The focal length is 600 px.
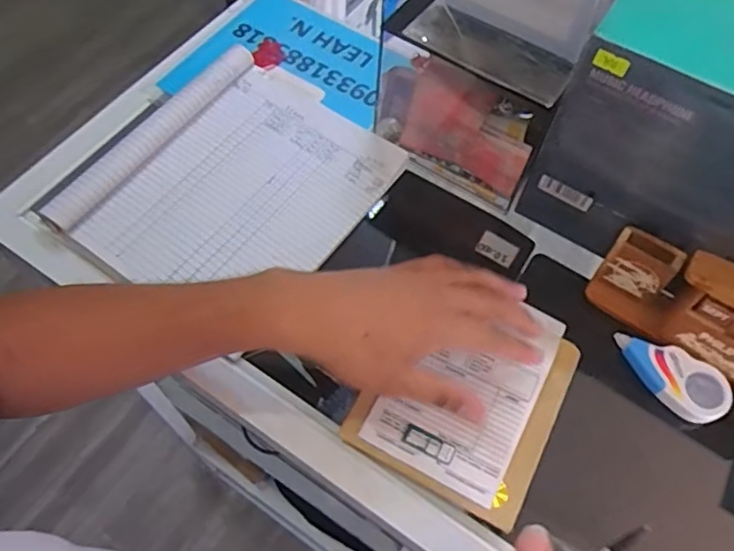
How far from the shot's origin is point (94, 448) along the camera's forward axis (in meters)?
1.329

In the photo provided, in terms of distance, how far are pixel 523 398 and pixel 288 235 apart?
0.788 feet

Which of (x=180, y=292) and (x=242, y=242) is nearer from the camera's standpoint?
(x=180, y=292)

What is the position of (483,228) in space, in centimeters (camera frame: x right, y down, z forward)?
(11.3, -4.6, 58.1)

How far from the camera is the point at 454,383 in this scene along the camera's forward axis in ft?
1.311

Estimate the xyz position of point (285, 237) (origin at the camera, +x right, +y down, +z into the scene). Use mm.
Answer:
(-72, -34, 524)

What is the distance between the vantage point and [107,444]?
132.8 centimetres

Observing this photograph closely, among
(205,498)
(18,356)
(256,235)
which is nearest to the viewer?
(18,356)

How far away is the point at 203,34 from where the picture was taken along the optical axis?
2.048 feet

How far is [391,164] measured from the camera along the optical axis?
55.6 centimetres

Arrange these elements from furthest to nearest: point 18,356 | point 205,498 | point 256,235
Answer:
point 205,498, point 256,235, point 18,356

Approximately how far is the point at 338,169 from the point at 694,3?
0.303 metres

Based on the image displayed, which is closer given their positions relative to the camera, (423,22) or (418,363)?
(418,363)

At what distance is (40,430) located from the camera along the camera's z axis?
4.505ft

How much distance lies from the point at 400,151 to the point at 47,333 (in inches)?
13.03

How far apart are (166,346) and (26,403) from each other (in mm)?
109

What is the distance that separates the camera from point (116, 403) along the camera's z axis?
134.1cm

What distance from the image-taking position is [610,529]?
2.781ft

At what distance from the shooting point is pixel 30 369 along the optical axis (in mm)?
377

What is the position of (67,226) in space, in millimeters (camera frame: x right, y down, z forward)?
(-246, -40, 490)

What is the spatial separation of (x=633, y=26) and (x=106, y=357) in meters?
0.412

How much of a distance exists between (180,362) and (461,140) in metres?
0.303
